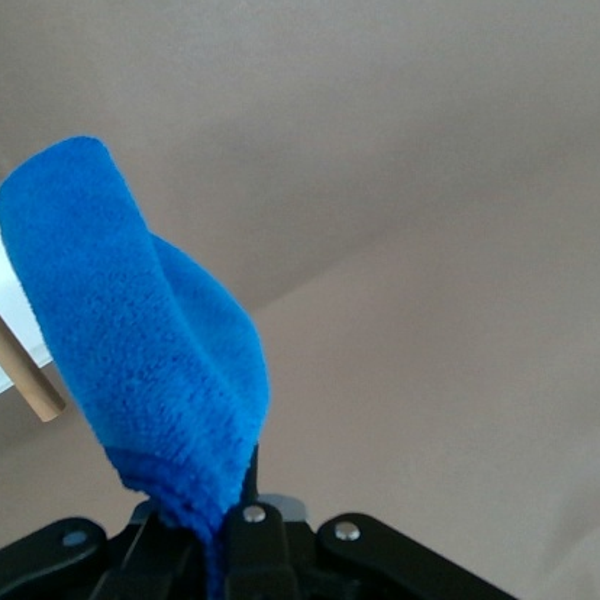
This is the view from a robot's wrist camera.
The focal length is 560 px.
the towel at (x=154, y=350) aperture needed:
0.046 m
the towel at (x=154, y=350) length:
0.103 m
